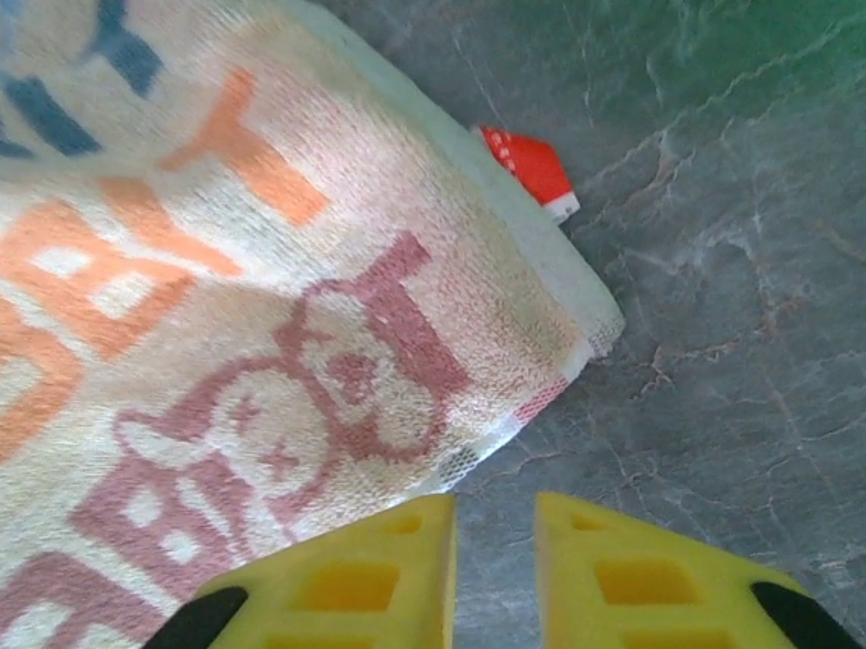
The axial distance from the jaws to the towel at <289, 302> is 6.7 cm.
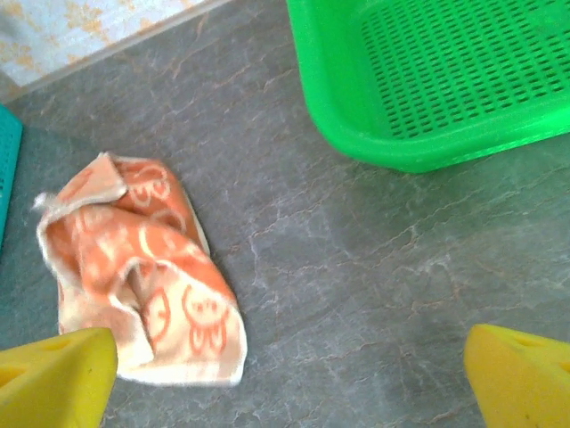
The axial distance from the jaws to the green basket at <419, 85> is 24.7 cm.
